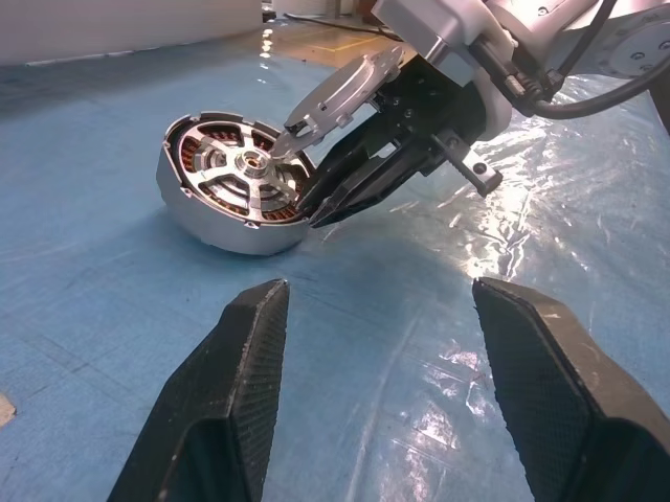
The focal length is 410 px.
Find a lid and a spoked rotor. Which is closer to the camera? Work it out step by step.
Lid: pixel (341, 94), depth ≈ 18.6 cm
Spoked rotor: pixel (241, 169), depth ≈ 22.5 cm
Comparison: 18.6 < 22.5
Closer: lid
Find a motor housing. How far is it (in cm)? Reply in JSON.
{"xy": [231, 188], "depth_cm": 22.0}
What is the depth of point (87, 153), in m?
0.317
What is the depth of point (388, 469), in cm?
13.6
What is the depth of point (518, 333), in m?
0.081
